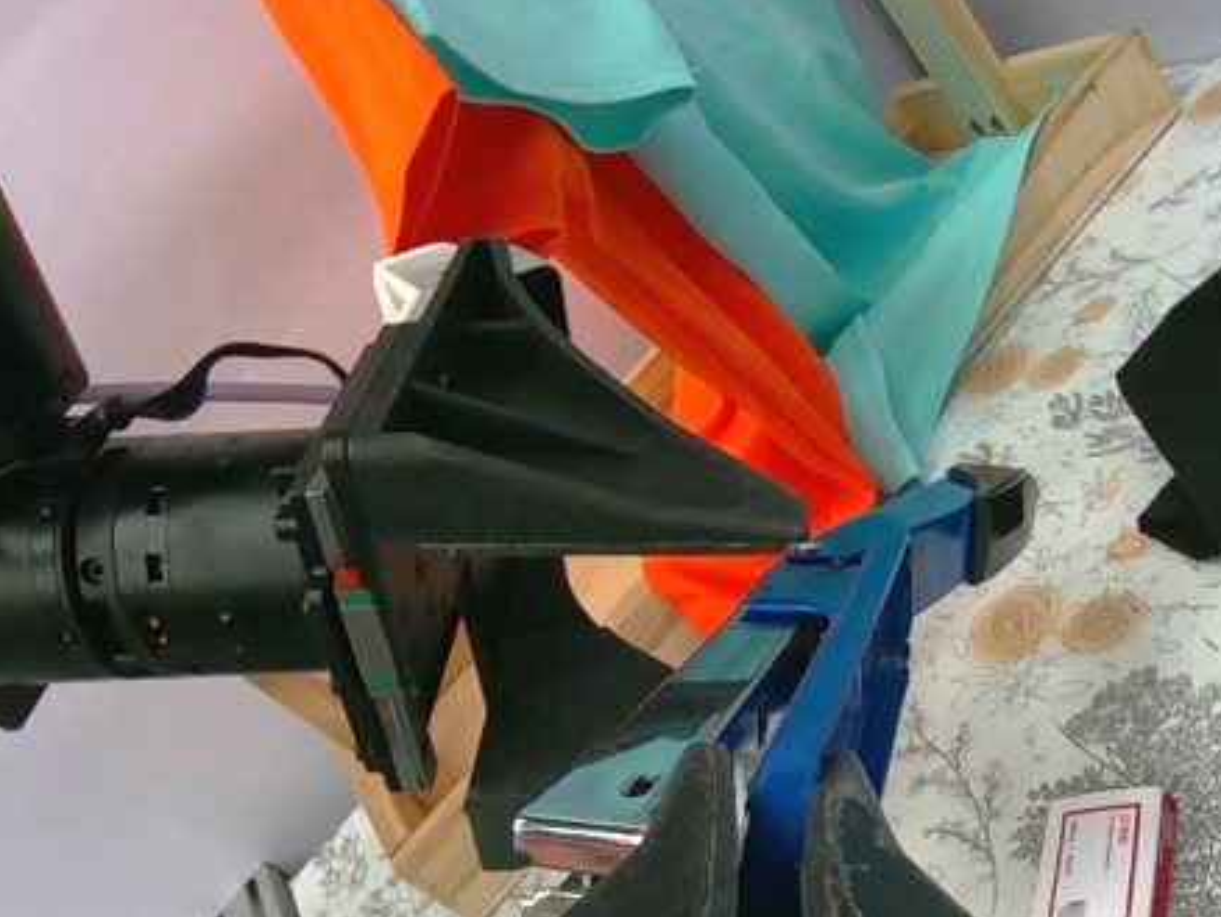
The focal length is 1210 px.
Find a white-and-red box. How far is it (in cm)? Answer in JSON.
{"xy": [1105, 873], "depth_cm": 35.7}
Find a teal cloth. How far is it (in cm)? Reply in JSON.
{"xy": [645, 79], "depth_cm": 45.2}
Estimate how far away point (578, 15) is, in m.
0.44
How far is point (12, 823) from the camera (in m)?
0.70
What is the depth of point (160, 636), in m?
0.26
